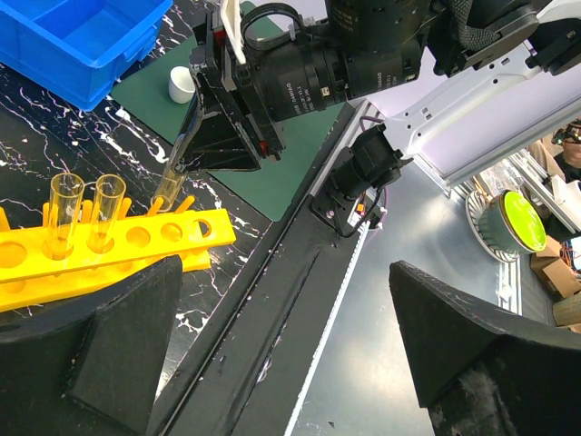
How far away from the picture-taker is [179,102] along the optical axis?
530 mm

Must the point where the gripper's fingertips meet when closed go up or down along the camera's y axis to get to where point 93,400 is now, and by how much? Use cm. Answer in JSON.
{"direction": "down", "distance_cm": 2.2}

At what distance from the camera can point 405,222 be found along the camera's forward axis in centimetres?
72.3

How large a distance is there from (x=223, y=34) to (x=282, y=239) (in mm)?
352

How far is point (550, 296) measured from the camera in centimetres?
282.2

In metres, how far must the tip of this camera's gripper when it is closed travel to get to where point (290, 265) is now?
0.37

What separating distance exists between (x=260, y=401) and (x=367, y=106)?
68.6 cm

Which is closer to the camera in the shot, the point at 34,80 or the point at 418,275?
the point at 418,275

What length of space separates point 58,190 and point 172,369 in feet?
0.79

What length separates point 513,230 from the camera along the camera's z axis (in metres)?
0.79

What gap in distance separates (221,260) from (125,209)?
0.15 m

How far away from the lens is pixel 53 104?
16.93 inches

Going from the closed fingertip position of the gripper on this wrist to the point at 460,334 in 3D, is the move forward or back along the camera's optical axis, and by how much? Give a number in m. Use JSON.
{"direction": "back", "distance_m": 0.059}

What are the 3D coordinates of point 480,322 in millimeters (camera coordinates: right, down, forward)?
(45, 24, 84)

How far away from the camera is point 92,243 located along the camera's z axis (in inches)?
11.61

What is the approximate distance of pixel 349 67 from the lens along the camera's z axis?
0.22m

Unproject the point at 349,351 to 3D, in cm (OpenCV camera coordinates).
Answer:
(8.4, 18.9, 51.1)

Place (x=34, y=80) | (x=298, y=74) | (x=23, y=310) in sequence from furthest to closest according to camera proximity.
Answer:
1. (x=34, y=80)
2. (x=23, y=310)
3. (x=298, y=74)

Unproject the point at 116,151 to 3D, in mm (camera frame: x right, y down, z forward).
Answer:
(-224, -89, 449)

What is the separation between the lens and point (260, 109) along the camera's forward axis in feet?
0.76

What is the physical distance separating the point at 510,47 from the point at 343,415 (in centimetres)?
44.2

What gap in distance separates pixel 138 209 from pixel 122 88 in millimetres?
187

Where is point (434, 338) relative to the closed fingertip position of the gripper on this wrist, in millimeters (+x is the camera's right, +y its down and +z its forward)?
(45, 16, -44)

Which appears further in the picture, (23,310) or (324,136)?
(324,136)

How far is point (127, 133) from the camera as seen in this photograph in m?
0.47

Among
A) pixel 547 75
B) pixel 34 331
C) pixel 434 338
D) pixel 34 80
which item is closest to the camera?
pixel 34 331

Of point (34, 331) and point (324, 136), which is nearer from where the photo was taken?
point (34, 331)
